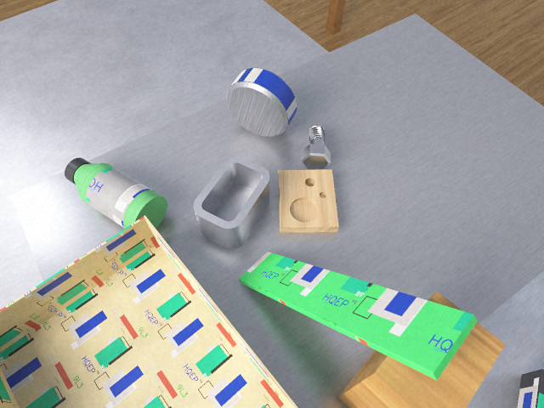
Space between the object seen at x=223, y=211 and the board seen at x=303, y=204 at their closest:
1 cm
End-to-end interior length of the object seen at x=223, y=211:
7 cm
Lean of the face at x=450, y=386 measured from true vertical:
90 deg
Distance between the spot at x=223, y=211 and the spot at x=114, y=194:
12 cm
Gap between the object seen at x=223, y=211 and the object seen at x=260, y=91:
7 cm
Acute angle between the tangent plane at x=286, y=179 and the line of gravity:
90 deg
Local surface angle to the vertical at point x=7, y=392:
1 deg
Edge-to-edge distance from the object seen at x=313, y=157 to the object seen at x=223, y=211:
6 cm
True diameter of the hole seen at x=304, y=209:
3 cm
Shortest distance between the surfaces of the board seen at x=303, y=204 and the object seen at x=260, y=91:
5 cm
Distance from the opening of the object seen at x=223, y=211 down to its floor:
4 cm
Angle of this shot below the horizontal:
59 deg
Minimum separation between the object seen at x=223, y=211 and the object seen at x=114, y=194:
4 cm
